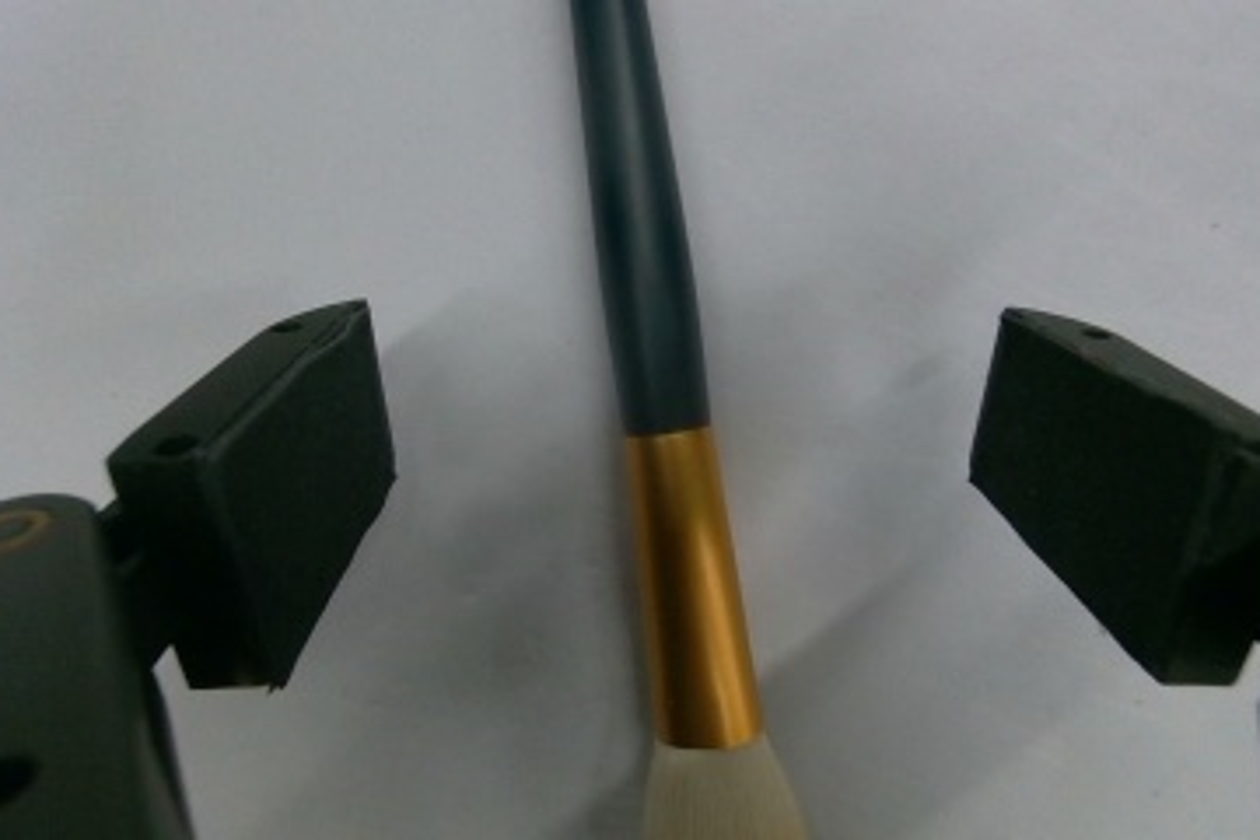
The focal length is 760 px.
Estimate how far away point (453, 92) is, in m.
0.107
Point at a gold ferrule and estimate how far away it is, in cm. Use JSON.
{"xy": [694, 582], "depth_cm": 10.3}
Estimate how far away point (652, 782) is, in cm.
11.5
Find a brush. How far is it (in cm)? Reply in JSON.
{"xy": [659, 316], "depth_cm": 10.6}
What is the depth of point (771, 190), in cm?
11.2
